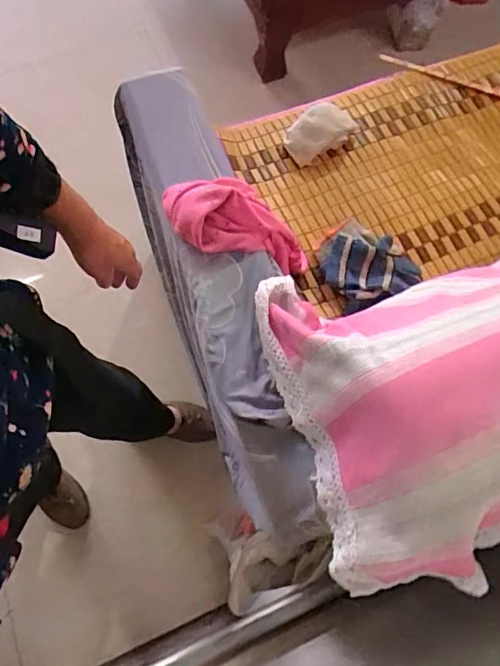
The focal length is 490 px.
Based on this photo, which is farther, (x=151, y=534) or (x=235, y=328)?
(x=151, y=534)

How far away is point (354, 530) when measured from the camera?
0.532 meters

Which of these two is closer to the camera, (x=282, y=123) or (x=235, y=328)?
(x=235, y=328)

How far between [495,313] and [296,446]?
0.893ft

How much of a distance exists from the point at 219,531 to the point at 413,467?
0.755 metres

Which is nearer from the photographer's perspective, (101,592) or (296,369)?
(296,369)

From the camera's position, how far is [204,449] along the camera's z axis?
1195 millimetres

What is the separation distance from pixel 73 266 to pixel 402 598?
925 millimetres

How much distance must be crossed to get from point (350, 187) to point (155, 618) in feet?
3.256

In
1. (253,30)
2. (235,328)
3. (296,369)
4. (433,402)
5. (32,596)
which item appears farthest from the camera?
(253,30)

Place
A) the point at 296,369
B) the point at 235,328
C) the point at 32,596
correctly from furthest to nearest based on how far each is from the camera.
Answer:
the point at 32,596
the point at 235,328
the point at 296,369

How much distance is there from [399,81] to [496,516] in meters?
0.913

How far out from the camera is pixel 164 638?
112.0 centimetres

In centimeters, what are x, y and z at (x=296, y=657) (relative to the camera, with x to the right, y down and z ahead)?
(6.8, 47.9, 79.4)

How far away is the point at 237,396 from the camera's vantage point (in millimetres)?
665

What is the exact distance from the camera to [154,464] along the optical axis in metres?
1.190

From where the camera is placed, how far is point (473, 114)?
105.1 centimetres

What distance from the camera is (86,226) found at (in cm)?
50.7

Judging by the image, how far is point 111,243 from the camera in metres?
0.550

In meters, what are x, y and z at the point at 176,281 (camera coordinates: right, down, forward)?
(-0.135, -0.096, 0.892)

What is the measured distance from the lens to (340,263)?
0.861m

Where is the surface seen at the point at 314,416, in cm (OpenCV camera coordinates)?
(7.3, 9.4, 58.2)

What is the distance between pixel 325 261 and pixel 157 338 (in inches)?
19.70
